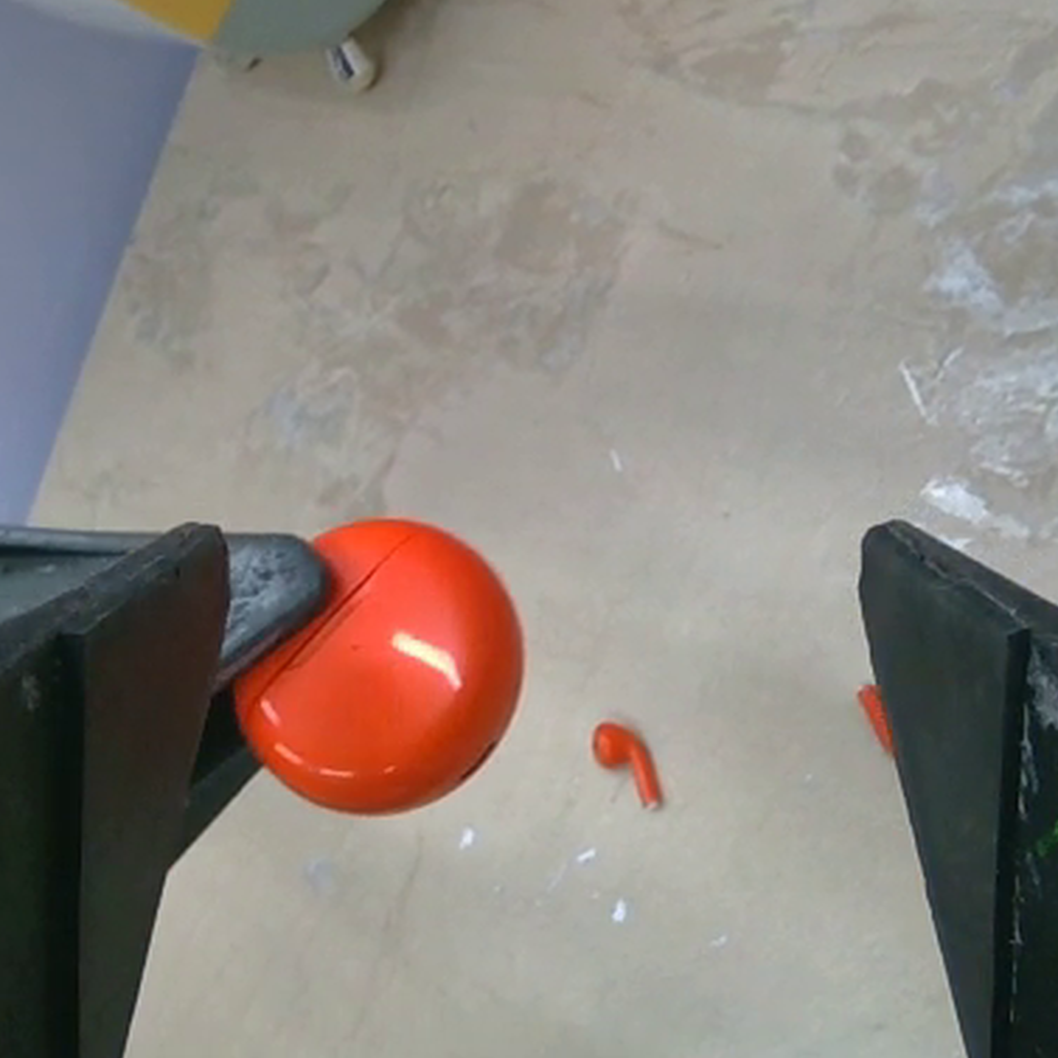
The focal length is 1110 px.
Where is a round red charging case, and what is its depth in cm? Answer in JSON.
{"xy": [374, 711], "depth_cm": 17.5}
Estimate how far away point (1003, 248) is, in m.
0.347
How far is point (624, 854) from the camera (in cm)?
37.1
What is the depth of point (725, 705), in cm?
36.2
